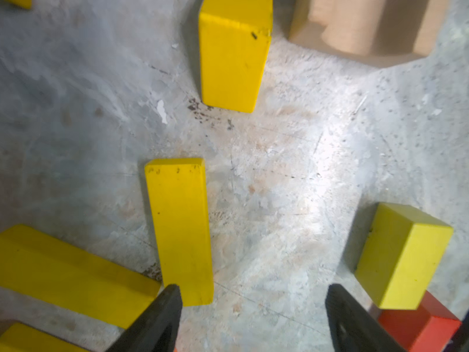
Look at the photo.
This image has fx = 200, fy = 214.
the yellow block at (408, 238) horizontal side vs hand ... right
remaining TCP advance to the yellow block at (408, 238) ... 27 millimeters
